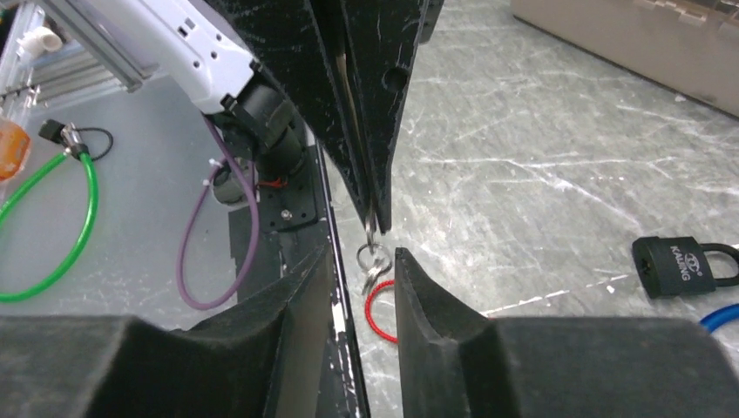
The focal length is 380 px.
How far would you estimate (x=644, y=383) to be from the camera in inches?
1.18

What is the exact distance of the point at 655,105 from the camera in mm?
445

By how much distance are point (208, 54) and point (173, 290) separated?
0.916ft

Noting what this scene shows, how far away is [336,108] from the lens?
0.392 ft

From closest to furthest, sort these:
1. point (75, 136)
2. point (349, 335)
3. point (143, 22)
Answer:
point (143, 22), point (349, 335), point (75, 136)

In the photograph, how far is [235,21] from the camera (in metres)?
0.089

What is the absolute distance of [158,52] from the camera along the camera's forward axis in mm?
331

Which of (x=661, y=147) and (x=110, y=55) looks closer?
(x=661, y=147)

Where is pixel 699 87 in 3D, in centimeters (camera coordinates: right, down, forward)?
(36.1, -13.4, 41.8)

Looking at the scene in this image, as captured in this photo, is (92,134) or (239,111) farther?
(92,134)

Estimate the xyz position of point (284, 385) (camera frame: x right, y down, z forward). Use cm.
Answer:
(-1.8, 3.6, 7.5)

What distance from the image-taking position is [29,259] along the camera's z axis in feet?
1.684

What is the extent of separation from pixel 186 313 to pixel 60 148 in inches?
15.77

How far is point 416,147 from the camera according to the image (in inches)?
18.95

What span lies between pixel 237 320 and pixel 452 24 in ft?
1.956

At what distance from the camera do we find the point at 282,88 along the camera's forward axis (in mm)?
112

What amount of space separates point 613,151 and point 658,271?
153mm
